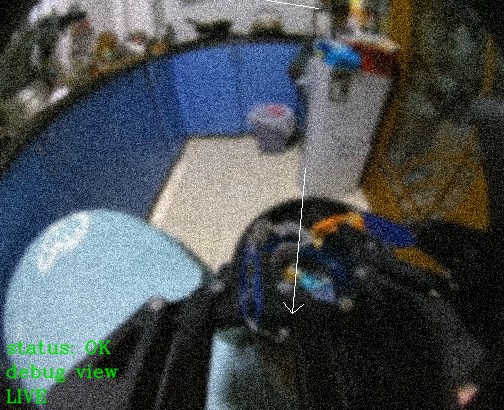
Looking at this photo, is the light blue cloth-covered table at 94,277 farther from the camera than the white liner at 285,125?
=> No
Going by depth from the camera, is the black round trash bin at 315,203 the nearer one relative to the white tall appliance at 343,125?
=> Yes
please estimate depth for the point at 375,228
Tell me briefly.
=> That's 13.5 cm.
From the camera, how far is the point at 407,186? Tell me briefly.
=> 63.8 cm, roughly.
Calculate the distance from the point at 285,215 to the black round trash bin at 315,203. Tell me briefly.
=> They're about 4.9 cm apart.
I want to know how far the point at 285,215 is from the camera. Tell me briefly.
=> I'd estimate 29.1 cm.
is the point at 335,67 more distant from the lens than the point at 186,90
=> No
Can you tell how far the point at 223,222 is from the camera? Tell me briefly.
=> Estimated at 97.0 cm.
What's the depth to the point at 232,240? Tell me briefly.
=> Depth: 89.5 cm.
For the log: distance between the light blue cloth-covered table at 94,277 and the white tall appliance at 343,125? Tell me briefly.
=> approx 91.8 cm
